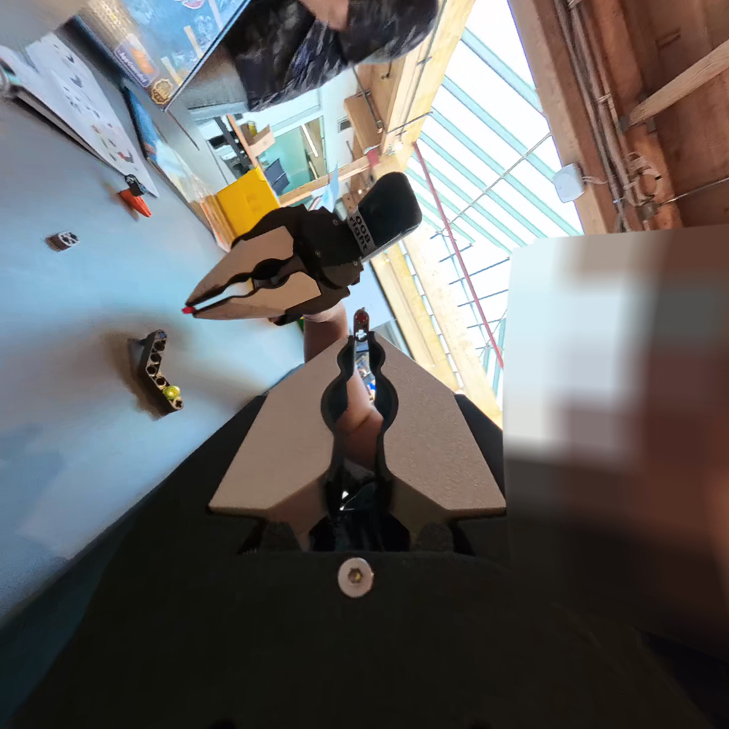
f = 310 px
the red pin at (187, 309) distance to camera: 210 millimetres
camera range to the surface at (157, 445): 162 millimetres
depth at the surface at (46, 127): 196 millimetres
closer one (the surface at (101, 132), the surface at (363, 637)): The surface at (363, 637)
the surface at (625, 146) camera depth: 2179 millimetres
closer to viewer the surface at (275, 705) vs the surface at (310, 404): The surface at (275, 705)
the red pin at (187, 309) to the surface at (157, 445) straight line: 95 millimetres
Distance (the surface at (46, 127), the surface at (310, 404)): 270 millimetres
